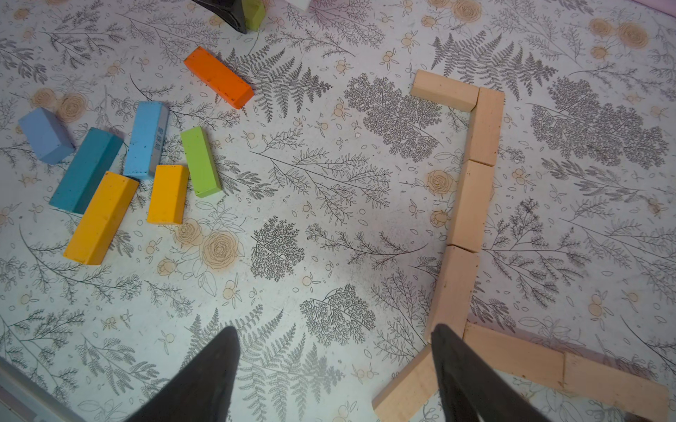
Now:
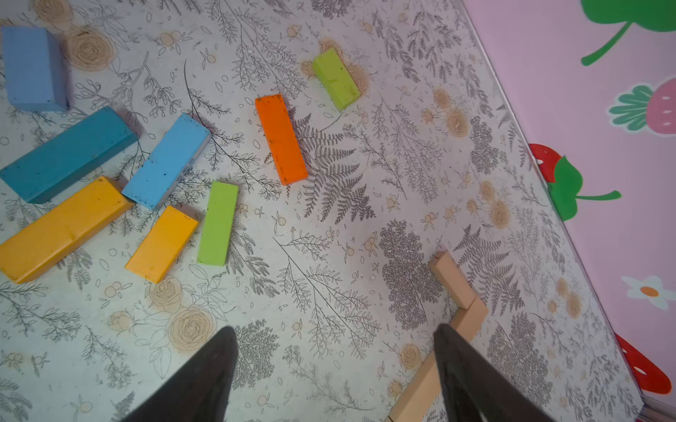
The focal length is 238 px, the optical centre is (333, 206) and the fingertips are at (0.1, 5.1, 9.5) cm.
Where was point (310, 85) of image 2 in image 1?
[223, 30]
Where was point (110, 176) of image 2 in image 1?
[117, 174]
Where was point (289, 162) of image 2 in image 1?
[231, 86]
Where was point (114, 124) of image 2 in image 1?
[100, 135]
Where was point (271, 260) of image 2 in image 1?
[258, 168]
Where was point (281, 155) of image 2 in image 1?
[221, 85]
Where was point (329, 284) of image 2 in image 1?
[318, 161]
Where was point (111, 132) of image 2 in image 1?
[100, 141]
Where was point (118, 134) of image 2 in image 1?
[105, 140]
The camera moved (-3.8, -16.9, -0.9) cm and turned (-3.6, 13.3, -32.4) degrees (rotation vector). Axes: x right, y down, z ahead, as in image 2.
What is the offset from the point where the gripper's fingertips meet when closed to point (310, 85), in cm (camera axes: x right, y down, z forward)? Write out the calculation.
In image 1: (223, 30)
Lens distortion: small
Without the rotation = (223, 30) rotated by (3.6, -13.3, 32.4) degrees = (283, -65)
Disparity in y = -65 - 85 = -150 px
Pixels from centre = -65 - 206 = -271 px
Depth = (focal length · move down - pixels from centre · move ahead) / disparity = (238 · (-16.9) - (-271) · (-0.9)) / (-150) = (-4022.2 - 243.9) / (-150) = -4266.1 / (-150) = 28.4 cm
Right of the camera ≈ -2.8 cm
Down from the camera ≈ -13.5 cm
Offset = (right, down, depth) - fingertips = (-2.8, -13.5, 28.4) - (0.1, 5.1, 9.5) = (-2.9, -18.6, 18.9) cm
Between the fingers? no
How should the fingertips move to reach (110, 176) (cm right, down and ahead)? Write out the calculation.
In image 1: (117, 174)
Lens distortion: small
Without the rotation = (117, 174) rotated by (3.6, -13.3, 32.4) degrees = (60, -17)
Disparity in y = -17 - 176 = -193 px
Pixels from centre = -17 - 206 = -223 px
Depth = (focal length · move down - pixels from centre · move ahead) / disparity = (238 · (-16.9) - (-223) · (-0.9)) / (-193) = (-4022.2 - 200.7) / (-193) = -4222.9 / (-193) = 21.9 cm
Right of the camera ≈ -20.6 cm
Down from the camera ≈ -2.6 cm
Offset = (right, down, depth) - fingertips = (-20.6, -2.6, 21.9) - (0.1, 5.1, 9.5) = (-20.7, -7.7, 12.4) cm
Between the fingers? no
